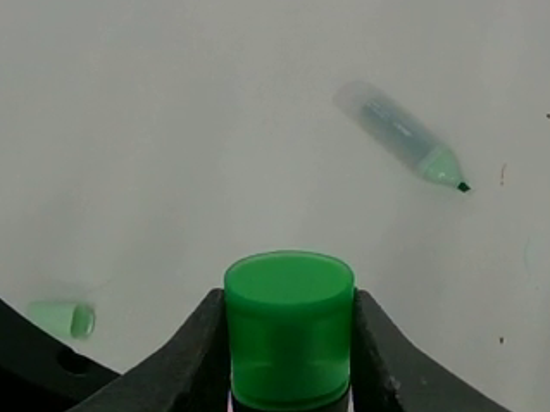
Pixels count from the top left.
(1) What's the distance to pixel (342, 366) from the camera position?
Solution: Somewhere near 14.6 cm.
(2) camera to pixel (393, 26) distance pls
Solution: It's roughly 45.2 cm from the lens.
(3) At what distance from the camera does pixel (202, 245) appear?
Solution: About 44.4 cm.
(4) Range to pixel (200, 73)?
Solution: Its depth is about 49.0 cm.
